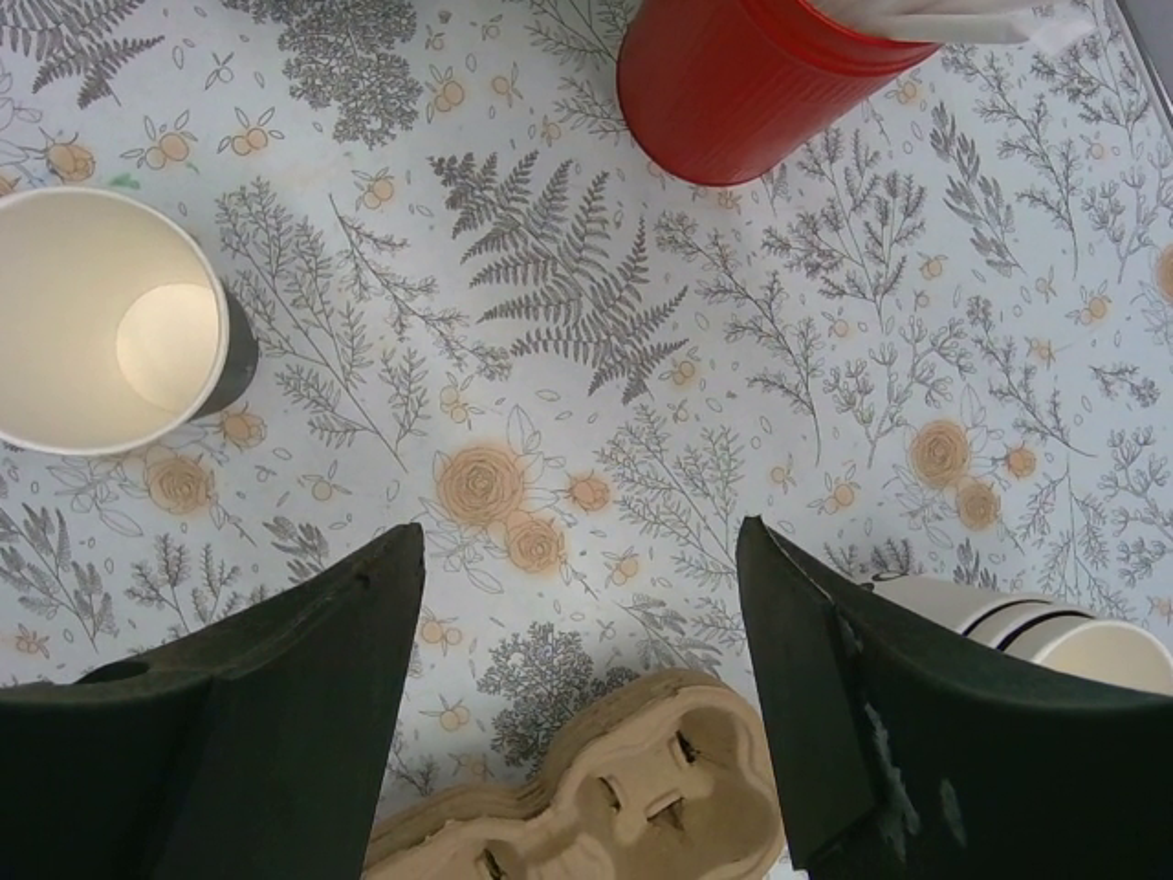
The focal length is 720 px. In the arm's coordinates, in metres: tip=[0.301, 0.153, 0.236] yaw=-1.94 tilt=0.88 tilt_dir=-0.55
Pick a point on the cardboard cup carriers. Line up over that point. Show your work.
Cardboard cup carriers: pixel (605, 789)
Going straight down, the gripper lands at: (494, 481)
Gap right in the picture ≈ 0.053 m
Gap up in the picture ≈ -0.152 m
Picture right, in the arm's axes = (cos(yaw), sin(yaw)) = (cos(-1.94), sin(-1.94)) = (-0.361, -0.933)
Picture up, in the arm's axes = (-sin(yaw), cos(yaw)) = (0.933, -0.361)
Move = gap right × picture right + gap up × picture up = 0.053 × (-0.361, -0.933) + (-0.152) × (0.933, -0.361) = (-0.161, 0.005) m
Target = tip + move = (0.301, 0.153) + (-0.161, 0.005) = (0.140, 0.158) m
Length of the move = √((-0.161)² + 0.005²) = 0.161 m
Lined up before the move (within 0.02 m)? 0.161 ≥ 0.02, so no
